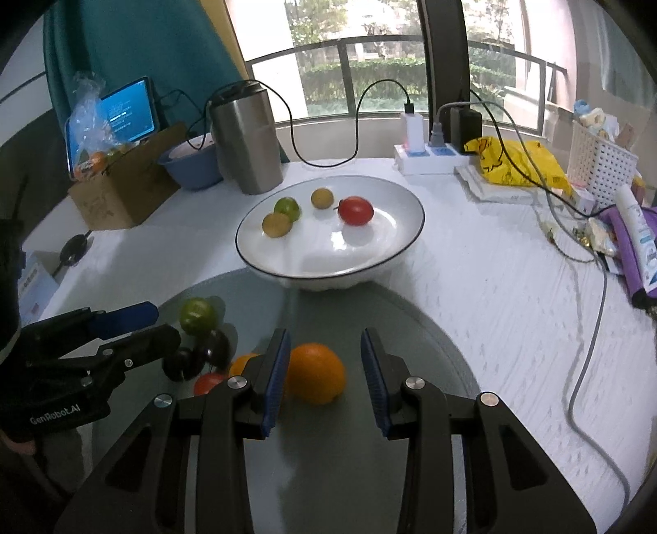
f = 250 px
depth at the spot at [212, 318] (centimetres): 18.1
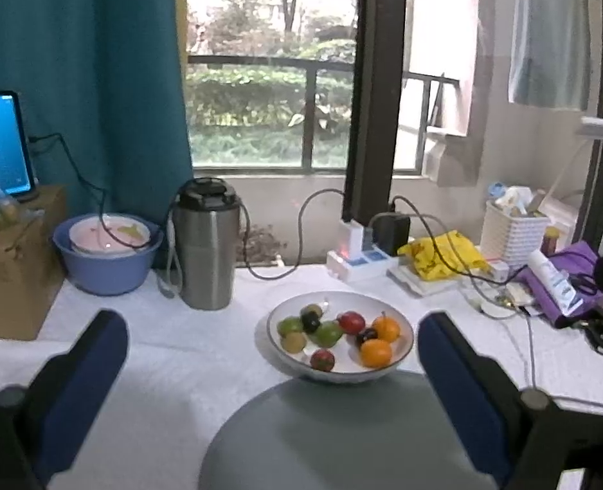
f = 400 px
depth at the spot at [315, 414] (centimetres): 37.2
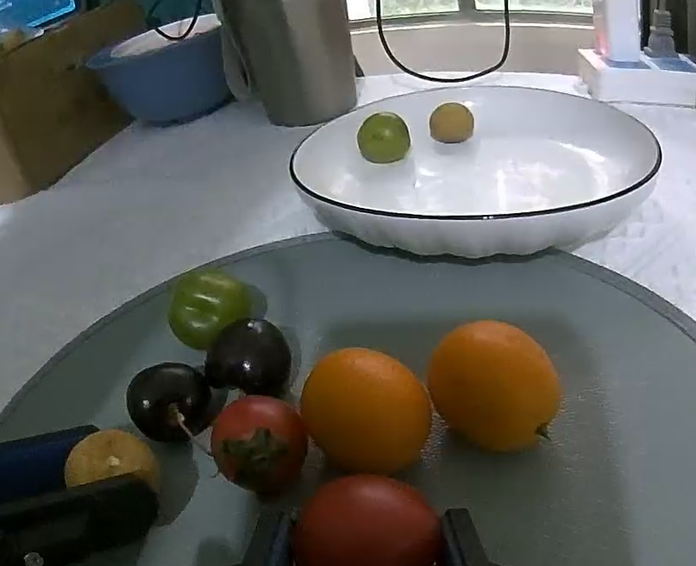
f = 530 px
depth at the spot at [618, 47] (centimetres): 33.7
